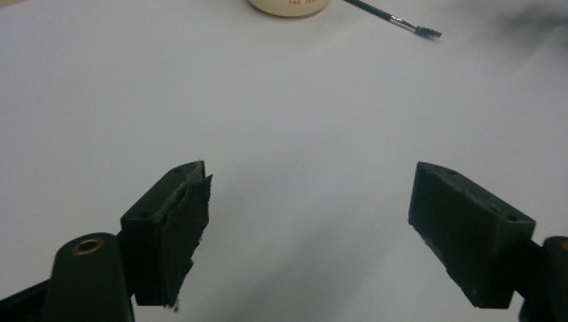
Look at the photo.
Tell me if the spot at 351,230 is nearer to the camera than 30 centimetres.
Yes.
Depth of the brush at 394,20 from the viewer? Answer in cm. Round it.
Approx. 33 centimetres.
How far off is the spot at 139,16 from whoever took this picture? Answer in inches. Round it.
Approx. 12 inches.
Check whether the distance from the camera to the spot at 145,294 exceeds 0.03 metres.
Yes.
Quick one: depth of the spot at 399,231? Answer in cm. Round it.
Approx. 19 centimetres.
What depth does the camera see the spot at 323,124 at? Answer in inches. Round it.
Approx. 9 inches.
